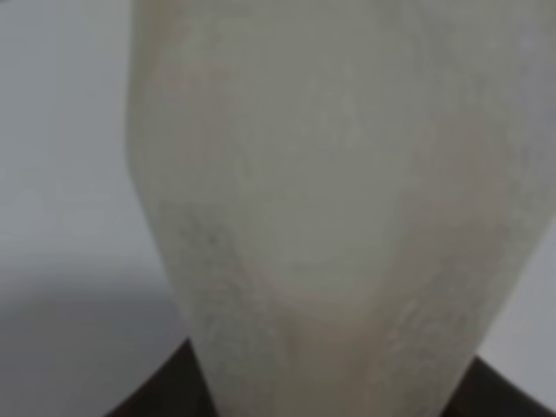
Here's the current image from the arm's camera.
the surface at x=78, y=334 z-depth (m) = 0.148
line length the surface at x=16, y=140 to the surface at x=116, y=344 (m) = 0.086
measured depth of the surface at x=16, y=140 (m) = 0.185
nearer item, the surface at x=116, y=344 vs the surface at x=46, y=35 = surface at x=116, y=344
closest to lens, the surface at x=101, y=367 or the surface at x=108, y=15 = surface at x=101, y=367
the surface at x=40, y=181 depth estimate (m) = 0.181
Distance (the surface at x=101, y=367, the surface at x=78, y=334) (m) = 0.013
